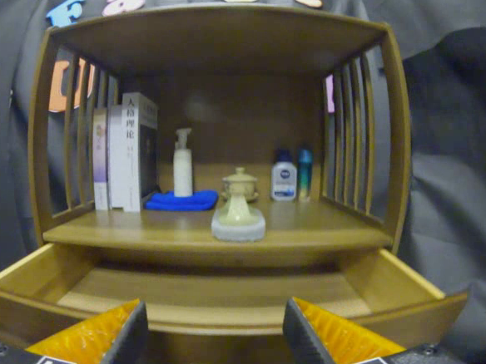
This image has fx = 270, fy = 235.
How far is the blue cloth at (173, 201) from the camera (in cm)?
55.9
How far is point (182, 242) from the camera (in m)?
0.347
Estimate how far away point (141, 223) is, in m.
0.434
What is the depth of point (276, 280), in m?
0.436
